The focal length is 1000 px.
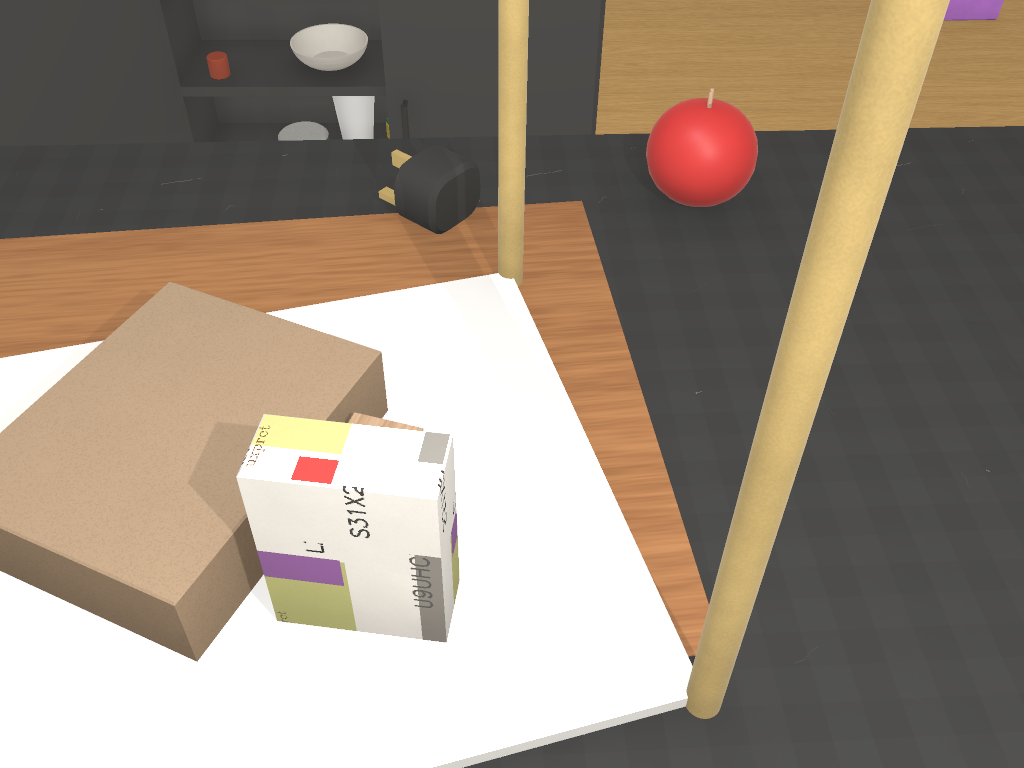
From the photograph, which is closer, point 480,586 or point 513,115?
point 480,586

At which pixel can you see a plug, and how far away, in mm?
(434, 188), 516 mm

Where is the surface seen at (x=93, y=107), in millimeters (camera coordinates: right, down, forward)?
(-608, -402, 1450)

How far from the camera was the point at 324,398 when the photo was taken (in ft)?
1.286

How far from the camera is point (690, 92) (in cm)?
254.6

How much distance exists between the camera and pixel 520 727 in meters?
0.335

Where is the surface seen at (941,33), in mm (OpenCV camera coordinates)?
(1206, -984, 2801)

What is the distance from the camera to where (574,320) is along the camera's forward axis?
49.2 cm

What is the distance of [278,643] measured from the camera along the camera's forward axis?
356 mm

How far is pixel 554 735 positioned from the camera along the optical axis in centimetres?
33.4

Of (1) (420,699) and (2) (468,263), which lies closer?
(1) (420,699)

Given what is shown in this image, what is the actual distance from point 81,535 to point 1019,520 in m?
0.361

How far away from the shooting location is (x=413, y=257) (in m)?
0.527

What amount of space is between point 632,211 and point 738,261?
6.9cm

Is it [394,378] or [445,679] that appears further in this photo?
[394,378]

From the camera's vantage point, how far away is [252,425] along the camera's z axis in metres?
0.381

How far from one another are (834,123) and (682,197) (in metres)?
2.093

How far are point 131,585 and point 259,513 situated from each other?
54mm
